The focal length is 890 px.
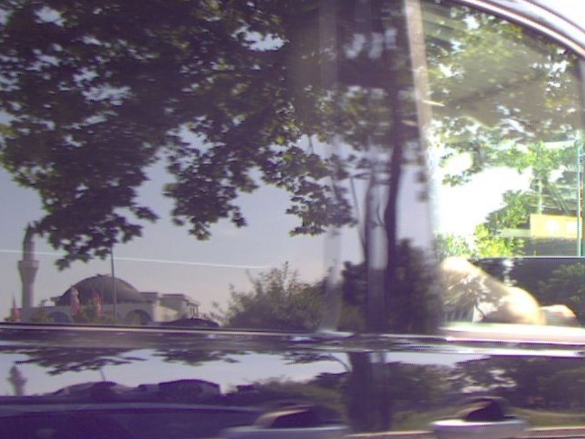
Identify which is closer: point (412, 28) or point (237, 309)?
point (237, 309)

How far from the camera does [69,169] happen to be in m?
1.52

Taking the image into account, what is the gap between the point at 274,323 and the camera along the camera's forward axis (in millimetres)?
1631

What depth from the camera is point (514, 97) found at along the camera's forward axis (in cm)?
256

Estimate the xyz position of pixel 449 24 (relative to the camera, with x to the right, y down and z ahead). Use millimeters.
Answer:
(383, -450, 2174)

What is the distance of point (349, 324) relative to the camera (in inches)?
66.6

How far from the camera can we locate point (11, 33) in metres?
1.44

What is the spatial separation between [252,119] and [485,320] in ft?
2.06

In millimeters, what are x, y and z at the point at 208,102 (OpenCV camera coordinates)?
(-305, -415, 3374)

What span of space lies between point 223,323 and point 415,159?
1.79 feet

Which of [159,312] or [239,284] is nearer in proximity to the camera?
[159,312]

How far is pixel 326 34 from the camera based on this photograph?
5.89 feet

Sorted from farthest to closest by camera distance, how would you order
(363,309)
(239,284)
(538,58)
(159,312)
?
1. (538,58)
2. (363,309)
3. (239,284)
4. (159,312)

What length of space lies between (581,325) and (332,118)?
31.4 inches

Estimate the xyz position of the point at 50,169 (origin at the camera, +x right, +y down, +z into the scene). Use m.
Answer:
(-0.39, -0.08, 1.47)

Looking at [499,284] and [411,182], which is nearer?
[411,182]

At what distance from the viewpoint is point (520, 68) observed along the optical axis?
2418 millimetres

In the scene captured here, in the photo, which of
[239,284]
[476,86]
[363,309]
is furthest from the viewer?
[476,86]

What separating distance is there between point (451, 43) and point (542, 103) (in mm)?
389

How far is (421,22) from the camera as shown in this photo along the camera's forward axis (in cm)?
215

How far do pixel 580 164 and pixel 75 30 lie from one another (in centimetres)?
115

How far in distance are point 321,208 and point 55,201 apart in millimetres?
468

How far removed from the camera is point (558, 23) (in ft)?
6.81
